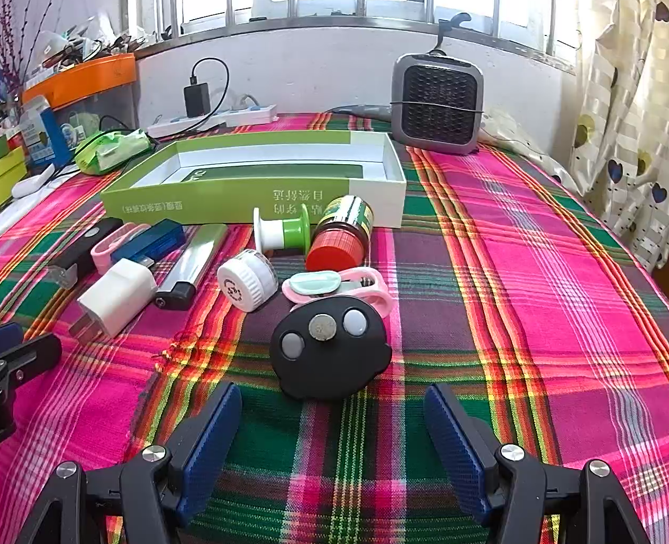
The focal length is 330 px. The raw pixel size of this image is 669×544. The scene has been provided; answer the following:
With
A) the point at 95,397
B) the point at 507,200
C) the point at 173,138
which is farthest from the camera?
the point at 173,138

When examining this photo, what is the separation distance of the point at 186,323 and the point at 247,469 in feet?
0.271

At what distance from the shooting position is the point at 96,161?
13.44 inches

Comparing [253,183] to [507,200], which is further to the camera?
[507,200]

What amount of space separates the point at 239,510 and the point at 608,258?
0.313m

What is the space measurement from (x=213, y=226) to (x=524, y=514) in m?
0.218

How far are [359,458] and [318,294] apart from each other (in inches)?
2.72

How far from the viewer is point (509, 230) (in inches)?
9.07

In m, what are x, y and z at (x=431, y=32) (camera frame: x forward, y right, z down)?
(0.499, 0.190, -0.481)

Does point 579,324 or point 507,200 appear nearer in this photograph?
point 579,324

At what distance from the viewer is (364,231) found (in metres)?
0.172

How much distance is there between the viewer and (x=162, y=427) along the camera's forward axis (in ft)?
0.340

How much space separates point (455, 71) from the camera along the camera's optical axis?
12.73 inches

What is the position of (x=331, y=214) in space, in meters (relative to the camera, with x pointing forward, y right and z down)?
(0.176, -0.002, -0.031)

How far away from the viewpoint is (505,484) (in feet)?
0.194

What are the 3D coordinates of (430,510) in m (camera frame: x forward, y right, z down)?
(0.082, 0.032, 0.076)

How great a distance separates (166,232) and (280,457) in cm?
16.1

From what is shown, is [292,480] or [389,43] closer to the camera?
[292,480]

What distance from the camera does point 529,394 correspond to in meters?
0.116

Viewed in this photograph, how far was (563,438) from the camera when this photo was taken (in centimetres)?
9.7

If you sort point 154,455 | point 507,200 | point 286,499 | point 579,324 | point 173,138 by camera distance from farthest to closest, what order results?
point 173,138, point 507,200, point 579,324, point 286,499, point 154,455

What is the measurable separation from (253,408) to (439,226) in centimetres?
17.8

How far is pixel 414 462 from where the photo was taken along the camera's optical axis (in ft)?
0.318
